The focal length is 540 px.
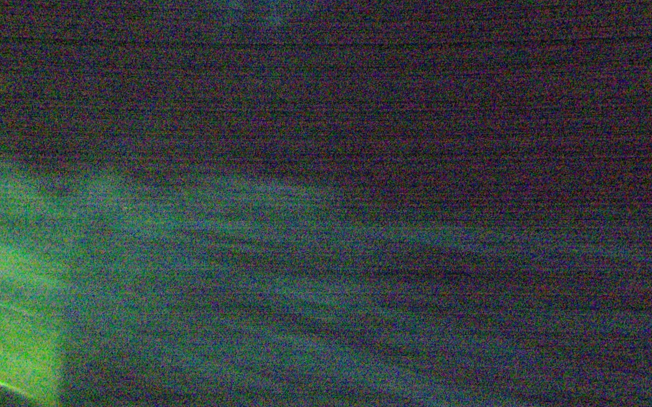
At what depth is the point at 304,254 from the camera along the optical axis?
5.20m

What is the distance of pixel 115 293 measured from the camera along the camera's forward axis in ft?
17.0

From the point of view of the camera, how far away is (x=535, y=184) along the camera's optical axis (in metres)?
5.64

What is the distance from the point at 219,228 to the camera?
596 cm

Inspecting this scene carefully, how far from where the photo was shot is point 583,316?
12.9ft

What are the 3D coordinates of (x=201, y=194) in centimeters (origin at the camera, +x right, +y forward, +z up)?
(-161, 697, 11)

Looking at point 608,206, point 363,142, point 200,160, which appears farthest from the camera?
point 200,160

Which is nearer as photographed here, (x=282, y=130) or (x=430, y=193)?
(x=430, y=193)

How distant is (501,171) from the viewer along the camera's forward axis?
19.8 feet

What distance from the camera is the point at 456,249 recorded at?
487 centimetres

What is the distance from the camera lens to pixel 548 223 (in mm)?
5020

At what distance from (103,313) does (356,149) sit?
11.9 feet

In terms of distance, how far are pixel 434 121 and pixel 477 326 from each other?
2.90m

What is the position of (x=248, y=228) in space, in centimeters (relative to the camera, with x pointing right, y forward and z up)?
(-85, 587, -27)

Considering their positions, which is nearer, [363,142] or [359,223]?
[359,223]

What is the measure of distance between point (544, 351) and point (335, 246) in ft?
7.19

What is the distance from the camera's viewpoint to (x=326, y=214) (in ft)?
19.1

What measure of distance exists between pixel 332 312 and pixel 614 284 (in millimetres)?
2206

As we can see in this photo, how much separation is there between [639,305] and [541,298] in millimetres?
650

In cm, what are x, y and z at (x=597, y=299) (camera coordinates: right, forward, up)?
(203, 404, -69)

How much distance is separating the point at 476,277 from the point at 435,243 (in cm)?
56

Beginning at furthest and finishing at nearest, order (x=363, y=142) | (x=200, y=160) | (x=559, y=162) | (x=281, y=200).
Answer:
(x=200, y=160) → (x=363, y=142) → (x=281, y=200) → (x=559, y=162)

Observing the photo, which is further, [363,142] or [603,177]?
[363,142]
